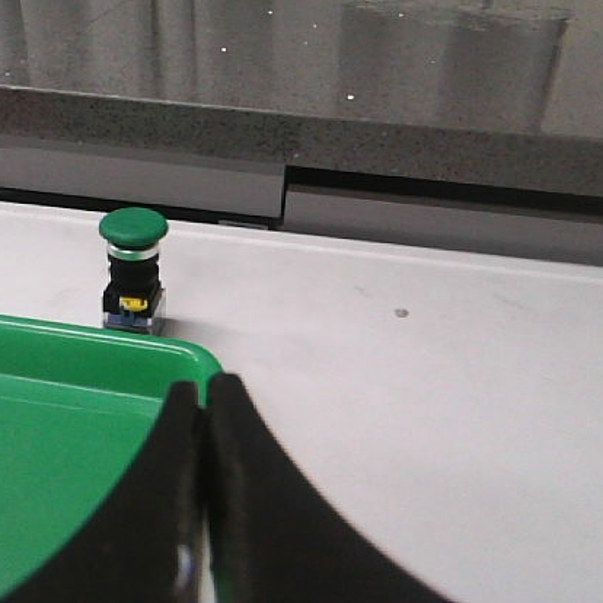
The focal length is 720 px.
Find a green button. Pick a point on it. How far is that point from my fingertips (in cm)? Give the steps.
Where the fingertips would meet: at (216, 433), depth ≈ 11.7 cm
Green button: at (133, 227), depth ≈ 39.1 cm
Ahead = object depth - fingertip depth = 39.1 - 11.7 = 27.4 cm
Right of the fingertips ≈ -3.8 cm
Down from the fingertips ≈ -3.7 cm
Straight-line distance = √(ahead² + right² + down²) = √(27.4² + (-3.8)² + (-3.7)²) = 27.9 cm
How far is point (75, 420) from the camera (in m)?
0.365
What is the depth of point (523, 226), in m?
0.523
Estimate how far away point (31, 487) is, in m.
0.326
